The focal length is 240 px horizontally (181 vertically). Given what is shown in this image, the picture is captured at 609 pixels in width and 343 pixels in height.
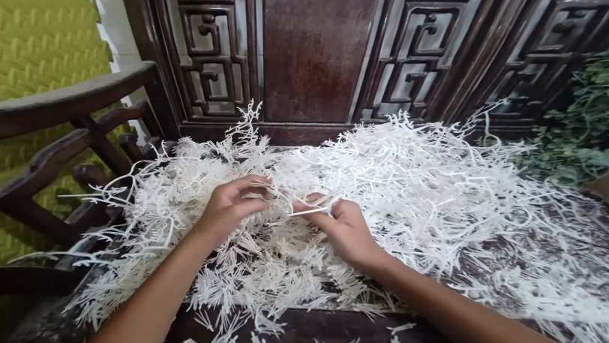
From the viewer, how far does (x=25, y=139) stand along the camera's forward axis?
277mm

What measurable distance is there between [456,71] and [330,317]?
1.843ft

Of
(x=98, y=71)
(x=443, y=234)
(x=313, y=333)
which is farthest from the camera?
(x=98, y=71)

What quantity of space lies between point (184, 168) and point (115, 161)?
0.100 m

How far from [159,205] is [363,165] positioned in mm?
344

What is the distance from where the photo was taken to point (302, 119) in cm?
52.7

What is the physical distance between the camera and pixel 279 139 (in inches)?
22.46

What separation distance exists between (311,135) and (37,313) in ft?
1.869

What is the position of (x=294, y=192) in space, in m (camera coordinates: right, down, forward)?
(-0.013, 0.034, 0.279)

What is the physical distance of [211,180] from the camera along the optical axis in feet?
1.199

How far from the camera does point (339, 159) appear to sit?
1.519 feet

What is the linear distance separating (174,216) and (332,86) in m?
0.421

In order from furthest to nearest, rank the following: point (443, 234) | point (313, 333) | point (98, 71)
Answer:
point (98, 71), point (443, 234), point (313, 333)

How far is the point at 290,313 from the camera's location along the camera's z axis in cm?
24.6

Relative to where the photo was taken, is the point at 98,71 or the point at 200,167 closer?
the point at 200,167

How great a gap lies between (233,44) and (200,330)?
0.549 meters

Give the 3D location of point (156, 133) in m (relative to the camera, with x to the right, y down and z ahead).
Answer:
(-0.303, -0.104, 0.448)

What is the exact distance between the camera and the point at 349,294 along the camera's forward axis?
0.268m

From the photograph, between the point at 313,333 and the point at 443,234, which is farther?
the point at 443,234

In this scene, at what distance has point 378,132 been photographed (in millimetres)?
473

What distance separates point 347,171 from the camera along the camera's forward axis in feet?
1.438

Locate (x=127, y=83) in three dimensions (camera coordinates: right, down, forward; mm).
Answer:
(-275, -182, 340)
